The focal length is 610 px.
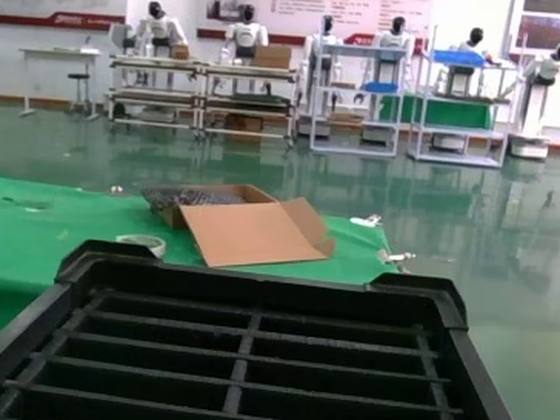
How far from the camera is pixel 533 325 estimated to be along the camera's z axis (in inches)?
124.42

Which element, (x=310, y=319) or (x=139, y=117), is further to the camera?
(x=139, y=117)

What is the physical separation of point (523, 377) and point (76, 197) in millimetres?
2122

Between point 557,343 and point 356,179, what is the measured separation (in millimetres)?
2796

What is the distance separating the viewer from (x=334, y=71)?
6.64 metres

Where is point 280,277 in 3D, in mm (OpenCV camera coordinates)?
(0, 60, 536)

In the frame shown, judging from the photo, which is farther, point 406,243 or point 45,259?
point 406,243

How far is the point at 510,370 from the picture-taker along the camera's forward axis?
8.832 feet

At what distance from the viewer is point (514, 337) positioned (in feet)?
9.84

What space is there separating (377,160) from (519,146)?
147.8 centimetres

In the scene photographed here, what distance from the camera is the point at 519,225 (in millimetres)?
4719

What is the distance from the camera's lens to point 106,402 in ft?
1.22

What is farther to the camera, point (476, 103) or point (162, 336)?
point (476, 103)

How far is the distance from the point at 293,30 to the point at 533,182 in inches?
120.13

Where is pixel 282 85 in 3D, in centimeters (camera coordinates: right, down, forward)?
(1.4, -134.2, 661.6)

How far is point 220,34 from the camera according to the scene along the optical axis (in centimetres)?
701.6

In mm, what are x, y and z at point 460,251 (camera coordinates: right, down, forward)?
(1183, 277, 4071)

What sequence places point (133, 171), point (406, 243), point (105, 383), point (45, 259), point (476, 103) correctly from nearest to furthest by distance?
point (105, 383) < point (45, 259) < point (406, 243) < point (133, 171) < point (476, 103)

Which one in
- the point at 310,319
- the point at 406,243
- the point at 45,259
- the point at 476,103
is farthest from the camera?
the point at 476,103

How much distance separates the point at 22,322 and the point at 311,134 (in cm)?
611.4

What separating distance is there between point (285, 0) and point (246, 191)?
19.603ft

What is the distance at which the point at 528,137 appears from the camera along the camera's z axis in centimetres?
644.4

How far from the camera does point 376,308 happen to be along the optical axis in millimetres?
526
